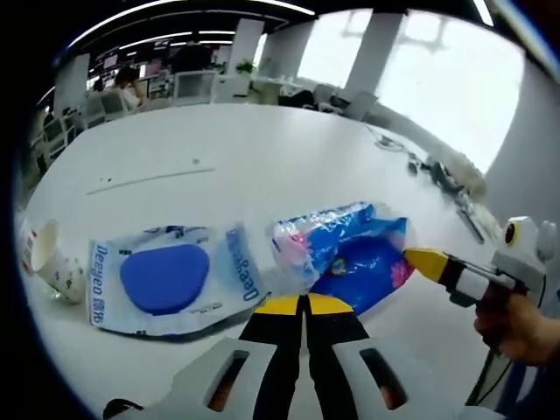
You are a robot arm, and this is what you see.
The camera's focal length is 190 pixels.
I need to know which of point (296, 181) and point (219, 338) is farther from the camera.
I think point (296, 181).
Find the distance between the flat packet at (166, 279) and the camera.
Somewhere near 14.1 centimeters.
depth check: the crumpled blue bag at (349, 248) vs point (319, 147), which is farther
Point (319, 147), by depth.
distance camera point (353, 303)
It's 14.1 centimeters away.
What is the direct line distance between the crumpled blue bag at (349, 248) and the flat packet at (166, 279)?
18.0 centimeters
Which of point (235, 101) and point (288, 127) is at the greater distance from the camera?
The farther one is point (235, 101).
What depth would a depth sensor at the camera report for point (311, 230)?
That's 15.4 centimeters.
